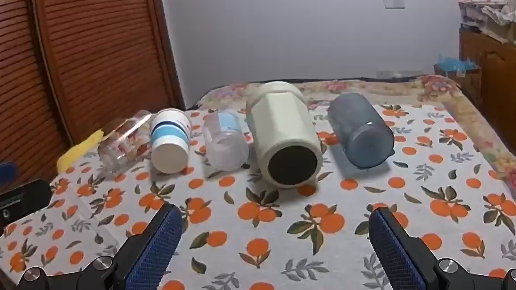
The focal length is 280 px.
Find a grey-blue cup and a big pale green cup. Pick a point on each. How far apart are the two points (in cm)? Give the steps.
Grey-blue cup: pixel (360, 130), depth ≈ 30.0 cm
Big pale green cup: pixel (284, 136), depth ≈ 27.9 cm
Offset across the image ≈ 8.7 cm
Depth offset = 30.0 - 27.9 = 2.1 cm
Distance = √(offset across the image² + depth offset²) = √(8.7² + 2.1²) = 8.9 cm
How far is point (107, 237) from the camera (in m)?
0.25
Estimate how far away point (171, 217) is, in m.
0.10
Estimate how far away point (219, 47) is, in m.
2.28
